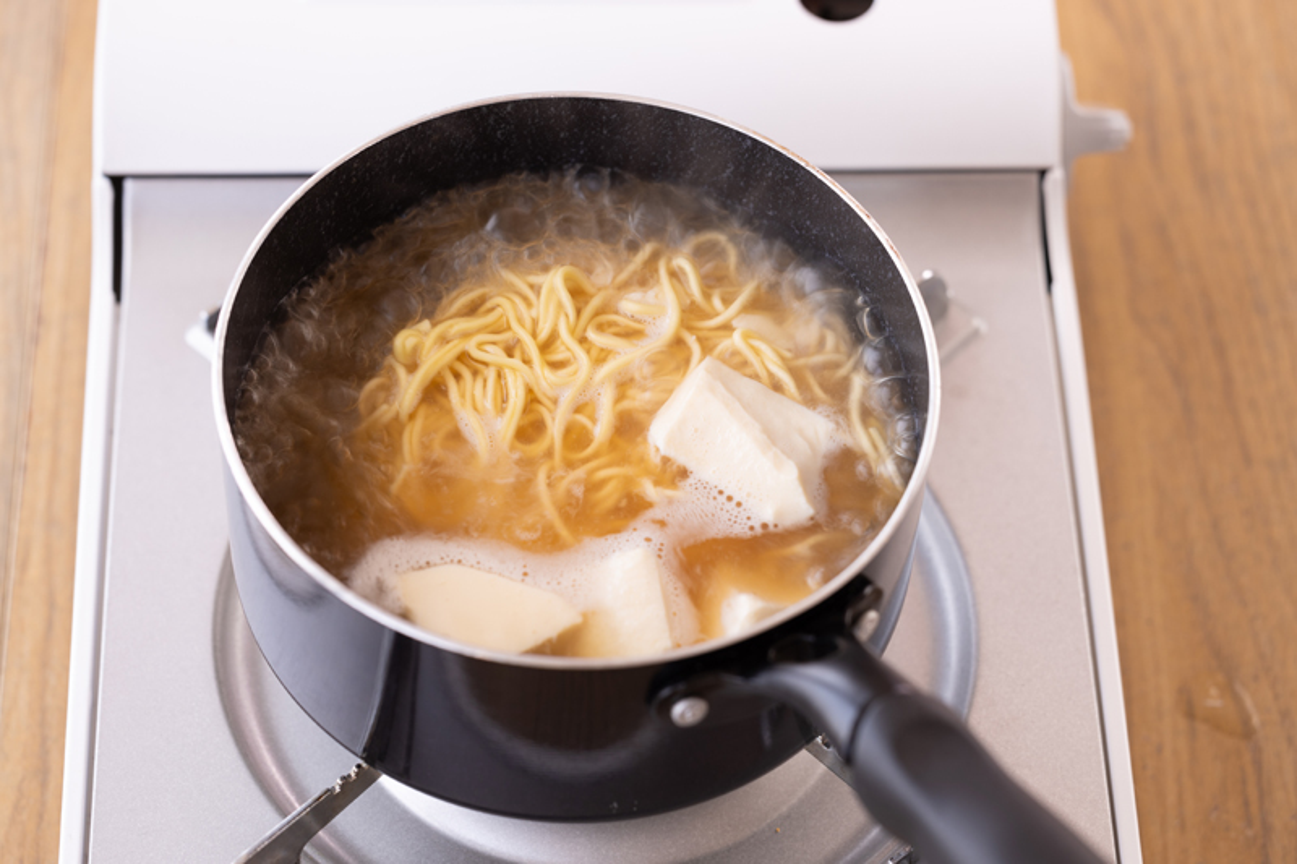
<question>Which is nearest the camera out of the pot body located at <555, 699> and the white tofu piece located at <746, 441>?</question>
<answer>The pot body</answer>
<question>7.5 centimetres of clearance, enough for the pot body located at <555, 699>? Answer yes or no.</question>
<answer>No</answer>
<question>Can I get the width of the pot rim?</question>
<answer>~17.0 centimetres</answer>
